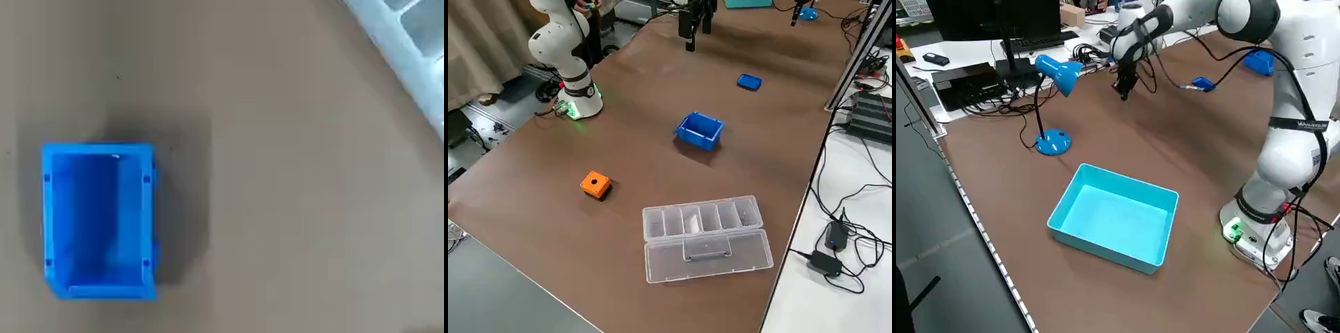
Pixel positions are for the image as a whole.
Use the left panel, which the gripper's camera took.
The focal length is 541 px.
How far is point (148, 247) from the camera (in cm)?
56.2
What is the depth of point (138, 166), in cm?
62.8
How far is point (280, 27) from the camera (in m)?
0.61
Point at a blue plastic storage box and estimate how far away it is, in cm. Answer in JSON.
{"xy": [96, 222], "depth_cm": 63.5}
